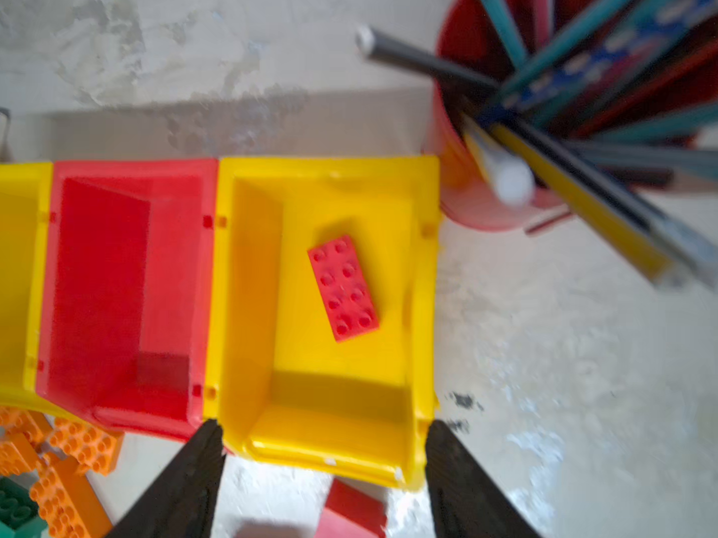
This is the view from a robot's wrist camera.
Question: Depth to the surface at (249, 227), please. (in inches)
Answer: Looks like 8.1in.

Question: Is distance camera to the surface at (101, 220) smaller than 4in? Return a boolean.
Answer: False

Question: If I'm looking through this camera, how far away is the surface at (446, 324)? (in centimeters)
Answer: Looks like 24.3cm.

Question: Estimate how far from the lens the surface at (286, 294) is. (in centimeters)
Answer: It's 25.1cm away.

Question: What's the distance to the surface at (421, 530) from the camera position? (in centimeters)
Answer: Around 24.6cm.

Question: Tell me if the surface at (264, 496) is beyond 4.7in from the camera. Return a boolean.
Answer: True

